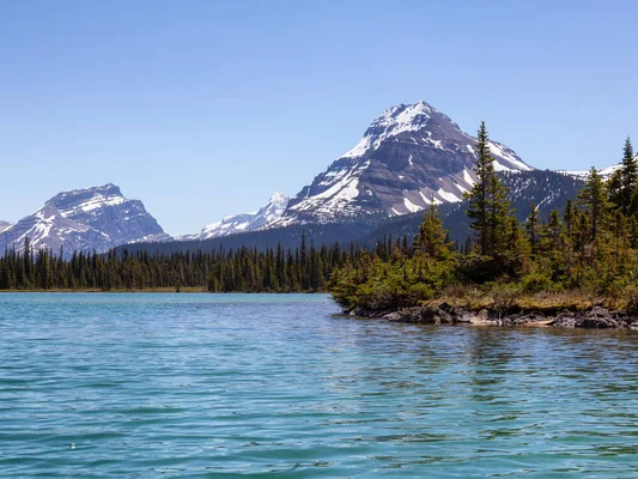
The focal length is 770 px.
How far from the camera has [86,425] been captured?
16.8 meters

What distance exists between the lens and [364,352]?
116ft

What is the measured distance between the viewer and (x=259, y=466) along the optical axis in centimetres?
1303

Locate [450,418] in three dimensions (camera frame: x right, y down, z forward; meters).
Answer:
(3.05, 4.15, 17.93)

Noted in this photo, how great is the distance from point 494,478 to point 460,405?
25.8 ft

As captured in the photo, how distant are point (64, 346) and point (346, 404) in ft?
74.2

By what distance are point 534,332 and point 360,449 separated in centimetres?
3748

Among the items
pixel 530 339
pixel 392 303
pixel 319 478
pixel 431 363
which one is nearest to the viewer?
pixel 319 478

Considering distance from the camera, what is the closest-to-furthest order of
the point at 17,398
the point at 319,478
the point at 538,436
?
the point at 319,478, the point at 538,436, the point at 17,398

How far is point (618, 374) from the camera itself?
88.8 ft

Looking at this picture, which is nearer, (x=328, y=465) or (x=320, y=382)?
(x=328, y=465)

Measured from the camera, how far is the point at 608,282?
63007mm

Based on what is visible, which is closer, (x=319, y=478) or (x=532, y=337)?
(x=319, y=478)

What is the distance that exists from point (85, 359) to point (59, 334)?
16.6 metres

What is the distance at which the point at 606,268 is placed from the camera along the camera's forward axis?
65.3 m

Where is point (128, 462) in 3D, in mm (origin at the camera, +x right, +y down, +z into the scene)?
(-3262, 3827, 13265)

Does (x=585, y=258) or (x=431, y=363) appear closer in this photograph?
(x=431, y=363)

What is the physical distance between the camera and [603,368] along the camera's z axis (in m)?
29.0

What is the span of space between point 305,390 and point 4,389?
886 centimetres

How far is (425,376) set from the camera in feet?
86.1

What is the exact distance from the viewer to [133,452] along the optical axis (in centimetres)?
1415

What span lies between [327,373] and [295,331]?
81.5ft

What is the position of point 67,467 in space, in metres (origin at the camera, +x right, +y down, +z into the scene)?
(-4.20, 3.81, 12.95)
